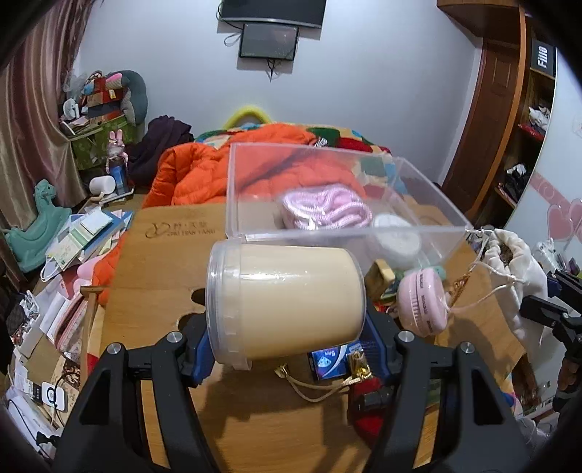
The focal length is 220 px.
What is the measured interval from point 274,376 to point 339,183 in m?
0.255

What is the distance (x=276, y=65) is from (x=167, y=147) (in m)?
1.124

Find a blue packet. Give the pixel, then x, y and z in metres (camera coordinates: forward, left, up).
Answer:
(331, 362), at (0.147, -0.031, -0.096)

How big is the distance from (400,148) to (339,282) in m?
2.302

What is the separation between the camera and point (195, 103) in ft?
4.597

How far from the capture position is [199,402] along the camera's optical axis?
0.116 metres

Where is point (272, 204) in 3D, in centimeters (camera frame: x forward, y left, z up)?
(28.8, 2.4, 4.0)

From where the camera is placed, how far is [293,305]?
3.27 inches

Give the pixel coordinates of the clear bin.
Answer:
(338, 233)

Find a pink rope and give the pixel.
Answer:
[324,211]

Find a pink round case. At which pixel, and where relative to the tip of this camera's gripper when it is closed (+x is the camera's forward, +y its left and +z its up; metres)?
(422, 304), offset (0.016, -0.103, -0.019)

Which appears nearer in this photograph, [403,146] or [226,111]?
[226,111]

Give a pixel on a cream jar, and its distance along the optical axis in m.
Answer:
(286, 304), 0.082 m

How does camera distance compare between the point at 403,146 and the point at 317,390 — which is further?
the point at 403,146

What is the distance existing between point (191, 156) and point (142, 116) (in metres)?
1.415

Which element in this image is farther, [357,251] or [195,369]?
[357,251]

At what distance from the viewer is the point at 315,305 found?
8.5 cm

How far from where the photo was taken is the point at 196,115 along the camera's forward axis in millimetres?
1468

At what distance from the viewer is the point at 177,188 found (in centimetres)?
33.5

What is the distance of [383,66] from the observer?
1353 millimetres

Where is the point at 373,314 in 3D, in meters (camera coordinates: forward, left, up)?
(0.090, -0.036, -0.035)

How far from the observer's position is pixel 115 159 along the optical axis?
0.740m

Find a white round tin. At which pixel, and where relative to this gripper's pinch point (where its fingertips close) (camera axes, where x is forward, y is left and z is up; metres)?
(397, 235), offset (0.040, -0.088, 0.035)
